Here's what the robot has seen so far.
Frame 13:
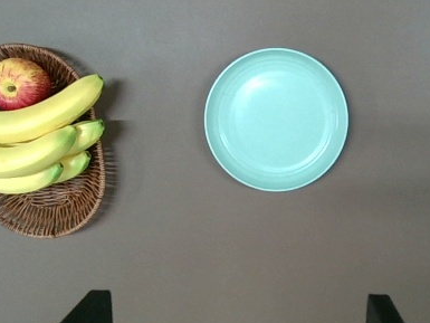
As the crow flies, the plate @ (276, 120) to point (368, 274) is 27.4cm.
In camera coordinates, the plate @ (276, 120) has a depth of 60.6cm.
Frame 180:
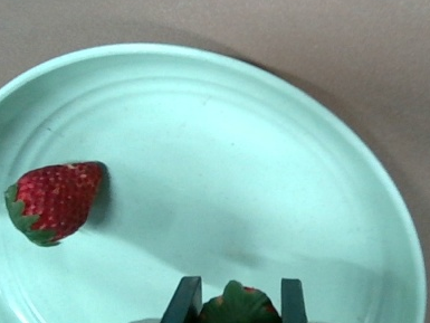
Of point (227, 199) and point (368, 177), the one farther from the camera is point (227, 199).
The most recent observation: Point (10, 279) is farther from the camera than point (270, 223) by 3.3cm.
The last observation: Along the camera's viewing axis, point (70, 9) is 17.1cm out.
